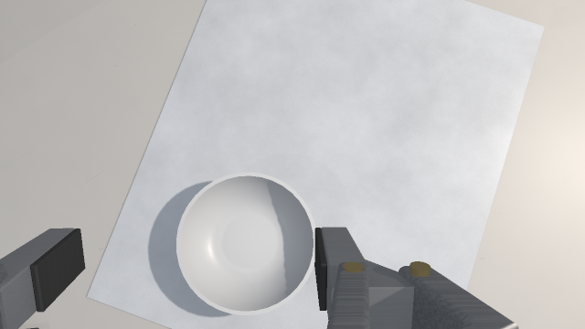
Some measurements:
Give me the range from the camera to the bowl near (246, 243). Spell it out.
Thirty-seven centimetres
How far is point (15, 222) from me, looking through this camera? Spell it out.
Thirty-seven centimetres
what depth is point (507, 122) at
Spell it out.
Thirty-eight centimetres
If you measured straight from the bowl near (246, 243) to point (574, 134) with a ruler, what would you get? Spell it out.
Twenty-nine centimetres
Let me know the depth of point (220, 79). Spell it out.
Thirty-nine centimetres
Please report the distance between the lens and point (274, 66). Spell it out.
Thirty-nine centimetres
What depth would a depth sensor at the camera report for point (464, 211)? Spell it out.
Thirty-seven centimetres
